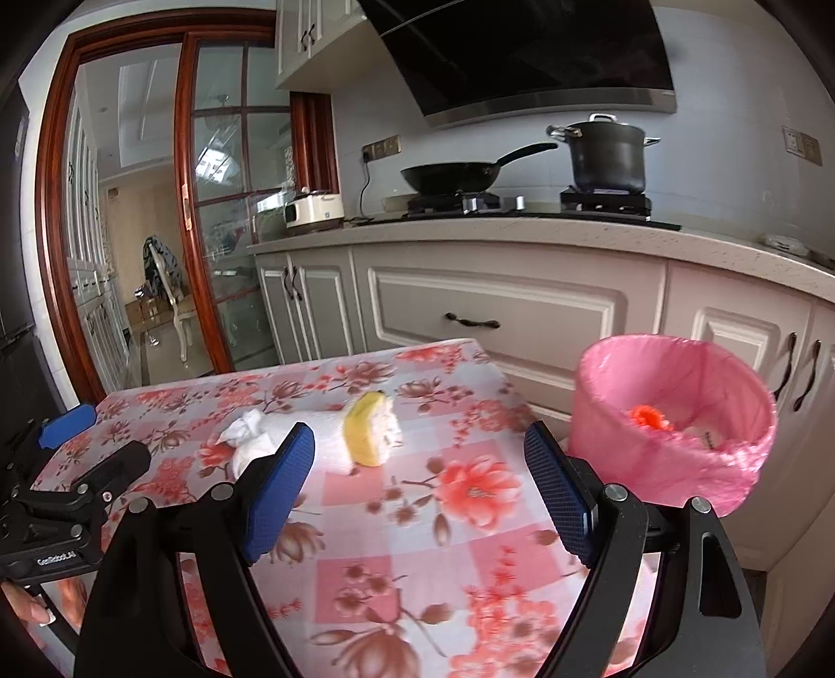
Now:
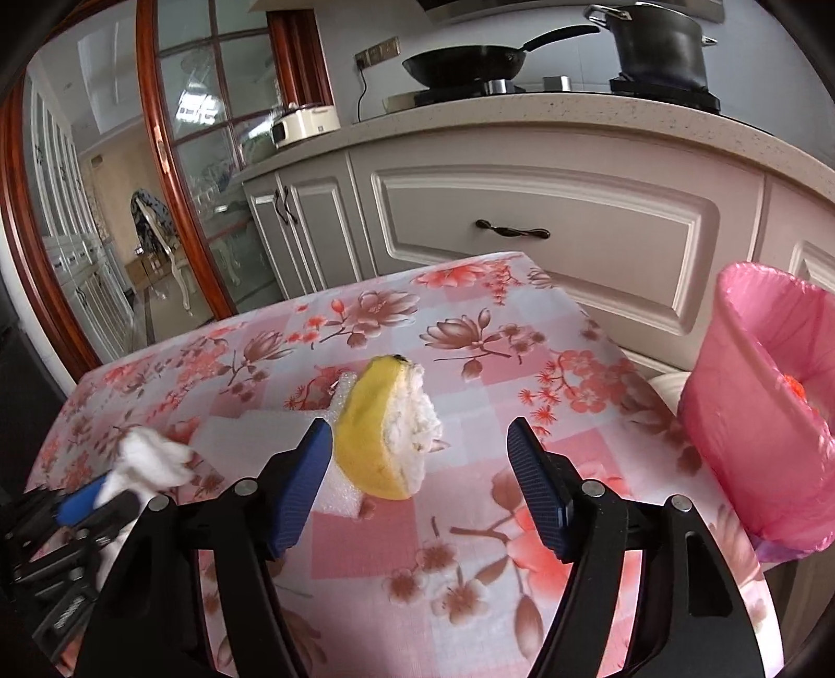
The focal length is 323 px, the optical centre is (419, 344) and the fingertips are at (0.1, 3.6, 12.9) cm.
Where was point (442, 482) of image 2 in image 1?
[399, 460]
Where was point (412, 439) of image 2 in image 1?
[384, 435]
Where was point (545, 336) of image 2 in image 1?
[474, 392]
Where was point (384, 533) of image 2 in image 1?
[364, 483]
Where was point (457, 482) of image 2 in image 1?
[408, 460]
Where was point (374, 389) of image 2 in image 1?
[366, 404]
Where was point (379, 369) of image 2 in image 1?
[369, 396]
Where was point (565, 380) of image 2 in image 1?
[480, 415]
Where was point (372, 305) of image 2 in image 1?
[365, 370]
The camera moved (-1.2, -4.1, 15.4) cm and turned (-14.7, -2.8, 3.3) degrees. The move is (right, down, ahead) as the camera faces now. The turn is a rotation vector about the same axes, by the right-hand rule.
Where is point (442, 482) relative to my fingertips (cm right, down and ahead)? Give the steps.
Same point in image 1: (399, 460)
Lens distortion: small
With the camera's turn undone = (399, 460) rotated by (14.7, 2.8, -3.3) degrees = (420, 373)
Shift in y = 373 - 482 = -109 px
Pixels from centre = 373 - 344 = 29 px
Depth = (focal length × move down - pixels from centre × move ahead) / shift = (323 × (-4.1) - 29 × 15.4) / (-109) = (-1324.3 - 446.6) / (-109) = -1770.9 / (-109) = 16.2 cm
Right of the camera ≈ 1.2 cm
Down from the camera ≈ 7.4 cm
Offset = (right, down, depth) - fingertips = (1.2, 7.4, 16.2) - (0.1, 3.6, 12.9) = (1.1, 3.8, 3.3) cm
Would the fingertips close on that exact spot? no
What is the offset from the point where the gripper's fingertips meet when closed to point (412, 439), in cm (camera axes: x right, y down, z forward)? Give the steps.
Same point in image 1: (384, 435)
Lens distortion: small
With the camera's turn undone = (384, 435) rotated by (14.7, 2.8, -3.3) degrees = (404, 351)
Shift in y = 351 - 439 = -88 px
Pixels from centre = 351 - 344 = 7 px
Depth = (focal length × move down - pixels from centre × move ahead) / shift = (323 × (-4.1) - 7 × 15.4) / (-88) = (-1324.3 - 107.8) / (-88) = -1432.1 / (-88) = 16.3 cm
Right of the camera = (x - centre x) × depth / focal length = (412 - 419) × 16.3 / 323 = -0.4 cm
Down from the camera = (y - centre y) × depth / focal length = (439 - 344) × 16.3 / 323 = 4.8 cm
Offset = (right, down, depth) - fingertips = (-0.4, 4.8, 16.3) - (0.1, 3.6, 12.9) = (-0.5, 1.2, 3.4) cm
Would the fingertips close on that exact spot? no
